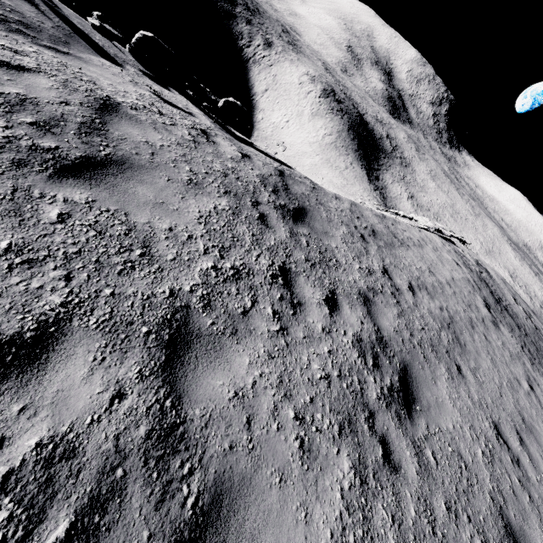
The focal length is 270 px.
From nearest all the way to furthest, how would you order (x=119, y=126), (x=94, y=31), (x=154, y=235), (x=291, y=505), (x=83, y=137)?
(x=291, y=505) < (x=154, y=235) < (x=83, y=137) < (x=119, y=126) < (x=94, y=31)

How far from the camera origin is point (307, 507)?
8.39ft

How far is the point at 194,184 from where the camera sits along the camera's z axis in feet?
14.9

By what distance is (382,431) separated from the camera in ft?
12.3

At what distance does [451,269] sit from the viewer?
42.4ft

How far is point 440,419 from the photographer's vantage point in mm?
4754

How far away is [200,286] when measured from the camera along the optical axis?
3348 mm

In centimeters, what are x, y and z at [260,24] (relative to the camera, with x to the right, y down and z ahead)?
(-311, -6712, 7369)

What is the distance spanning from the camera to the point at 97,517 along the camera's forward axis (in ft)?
5.75

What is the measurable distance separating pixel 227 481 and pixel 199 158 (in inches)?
195

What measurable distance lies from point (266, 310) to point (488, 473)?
4.84m

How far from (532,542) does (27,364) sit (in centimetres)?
724

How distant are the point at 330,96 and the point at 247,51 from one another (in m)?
24.0

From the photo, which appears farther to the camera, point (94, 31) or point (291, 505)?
point (94, 31)

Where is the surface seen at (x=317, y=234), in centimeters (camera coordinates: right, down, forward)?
(108, -86, 632)

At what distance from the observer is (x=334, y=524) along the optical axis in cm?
262

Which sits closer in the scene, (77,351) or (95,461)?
(95,461)

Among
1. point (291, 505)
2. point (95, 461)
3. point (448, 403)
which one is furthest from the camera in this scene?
point (448, 403)

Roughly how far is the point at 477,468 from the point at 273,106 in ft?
254

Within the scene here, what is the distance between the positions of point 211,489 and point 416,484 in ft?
9.52

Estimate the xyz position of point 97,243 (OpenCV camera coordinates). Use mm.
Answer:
(-1846, -301, 2875)

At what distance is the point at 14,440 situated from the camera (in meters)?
1.74

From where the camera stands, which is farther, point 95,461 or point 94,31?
point 94,31
